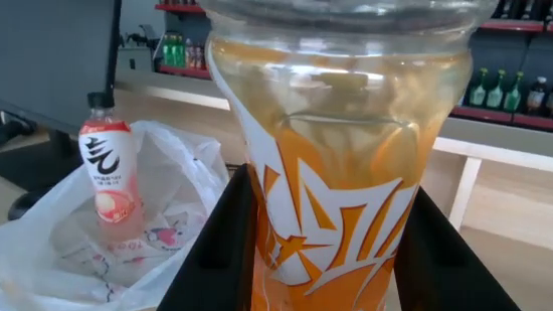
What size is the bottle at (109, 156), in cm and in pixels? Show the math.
Physical span ≈ 20.5 cm
Opposite edges: (94, 93), (130, 238)
Span in pixels = √((130 - 94)² + (238 - 93)²) = 149 px
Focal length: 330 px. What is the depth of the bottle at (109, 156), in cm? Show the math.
Distance from the camera = focal length × physical span / span in pixels = 330 × 20.5 / 149 = 45.4 cm
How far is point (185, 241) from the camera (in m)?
0.484
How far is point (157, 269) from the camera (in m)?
0.382
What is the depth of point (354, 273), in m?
0.094
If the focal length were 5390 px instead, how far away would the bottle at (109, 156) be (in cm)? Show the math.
Distance from the camera = focal length × physical span / span in pixels = 5390 × 20.5 / 149 = 741.6 cm
